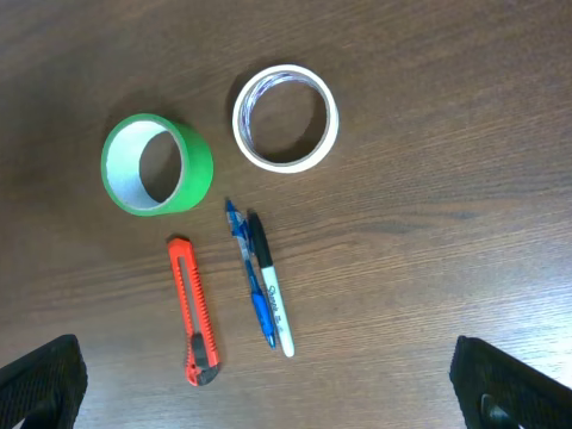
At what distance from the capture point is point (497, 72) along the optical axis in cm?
31.6

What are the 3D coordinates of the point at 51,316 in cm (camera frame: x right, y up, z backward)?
(-26.8, -11.7, -43.0)

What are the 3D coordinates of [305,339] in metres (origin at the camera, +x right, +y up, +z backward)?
(0.018, -0.117, -0.364)

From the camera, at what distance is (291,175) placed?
359 mm

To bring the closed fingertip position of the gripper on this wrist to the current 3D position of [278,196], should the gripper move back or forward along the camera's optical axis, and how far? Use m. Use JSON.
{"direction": "forward", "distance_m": 0.268}

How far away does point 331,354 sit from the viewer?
359 mm

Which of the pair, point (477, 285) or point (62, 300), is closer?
point (477, 285)

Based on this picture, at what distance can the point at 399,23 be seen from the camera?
13.04 inches

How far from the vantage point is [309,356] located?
1.193 ft

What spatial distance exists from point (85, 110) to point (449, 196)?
0.38 metres

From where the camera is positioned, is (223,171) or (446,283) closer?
(446,283)

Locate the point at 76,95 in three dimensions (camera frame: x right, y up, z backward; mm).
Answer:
(-227, 128, -408)

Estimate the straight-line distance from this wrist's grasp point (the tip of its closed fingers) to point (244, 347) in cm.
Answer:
30.1

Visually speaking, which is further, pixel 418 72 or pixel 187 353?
pixel 187 353

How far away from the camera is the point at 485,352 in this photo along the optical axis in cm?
8.4

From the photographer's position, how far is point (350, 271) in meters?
0.35

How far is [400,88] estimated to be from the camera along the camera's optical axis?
1.095 feet

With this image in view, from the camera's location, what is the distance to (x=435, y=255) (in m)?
0.33

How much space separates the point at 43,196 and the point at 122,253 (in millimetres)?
120

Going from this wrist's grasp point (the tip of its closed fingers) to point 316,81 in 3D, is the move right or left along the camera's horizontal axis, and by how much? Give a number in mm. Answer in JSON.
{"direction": "right", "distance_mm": 29}

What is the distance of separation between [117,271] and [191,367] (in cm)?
12.8

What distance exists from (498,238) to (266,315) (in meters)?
0.21

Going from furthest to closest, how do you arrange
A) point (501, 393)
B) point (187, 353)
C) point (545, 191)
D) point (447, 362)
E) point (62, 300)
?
1. point (62, 300)
2. point (187, 353)
3. point (447, 362)
4. point (545, 191)
5. point (501, 393)

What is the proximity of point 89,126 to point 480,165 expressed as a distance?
384 mm

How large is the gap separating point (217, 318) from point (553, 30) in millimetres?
379

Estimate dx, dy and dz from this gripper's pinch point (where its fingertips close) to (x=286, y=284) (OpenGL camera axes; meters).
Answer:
(0.004, -0.031, -0.270)

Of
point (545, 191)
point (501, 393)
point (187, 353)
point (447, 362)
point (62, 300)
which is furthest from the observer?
point (62, 300)
